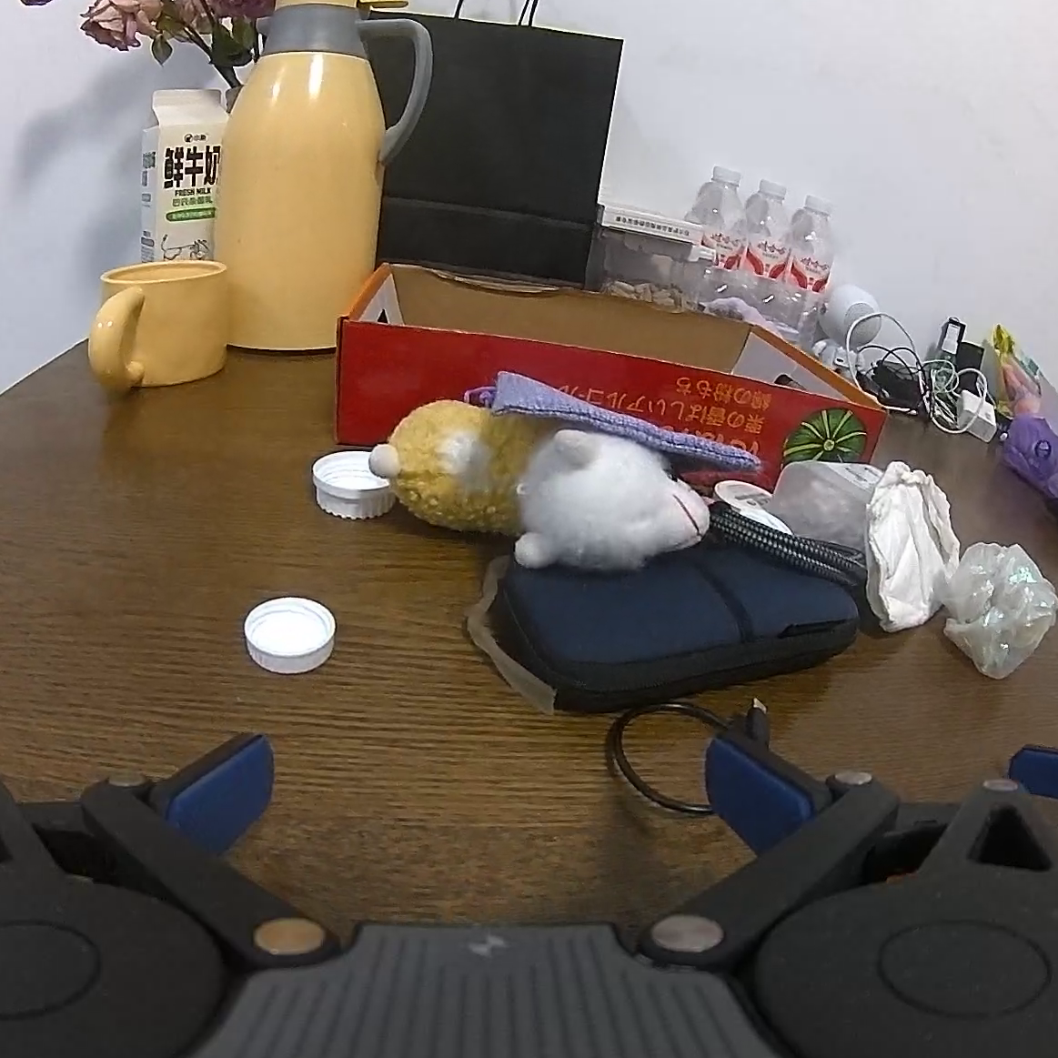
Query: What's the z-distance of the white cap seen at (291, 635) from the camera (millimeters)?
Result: Roughly 212 millimeters
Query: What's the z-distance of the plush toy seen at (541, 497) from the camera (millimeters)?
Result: Roughly 218 millimeters
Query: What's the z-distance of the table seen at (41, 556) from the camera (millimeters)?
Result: Roughly 242 millimeters
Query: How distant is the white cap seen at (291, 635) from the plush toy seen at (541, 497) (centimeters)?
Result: Roughly 9.2 centimeters
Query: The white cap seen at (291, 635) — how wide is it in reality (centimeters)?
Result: Roughly 3.1 centimeters
